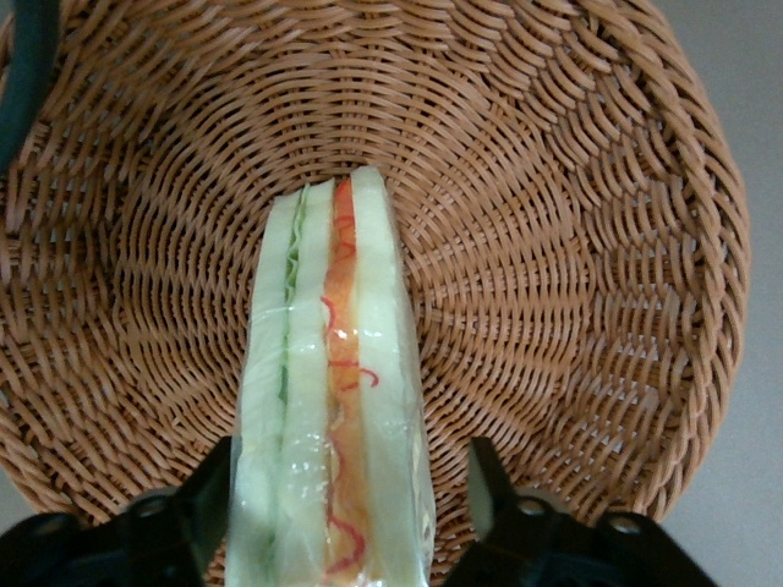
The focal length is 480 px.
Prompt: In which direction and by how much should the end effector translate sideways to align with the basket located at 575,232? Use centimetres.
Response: right: 9.0 centimetres

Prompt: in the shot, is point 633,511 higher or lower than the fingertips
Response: lower

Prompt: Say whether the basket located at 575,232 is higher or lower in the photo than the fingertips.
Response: higher

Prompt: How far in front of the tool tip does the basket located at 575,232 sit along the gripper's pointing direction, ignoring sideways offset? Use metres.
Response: around 0.052 metres

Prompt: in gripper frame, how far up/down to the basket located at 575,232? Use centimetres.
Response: up: 7.3 centimetres

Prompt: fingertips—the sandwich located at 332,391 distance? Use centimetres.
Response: around 4.1 centimetres

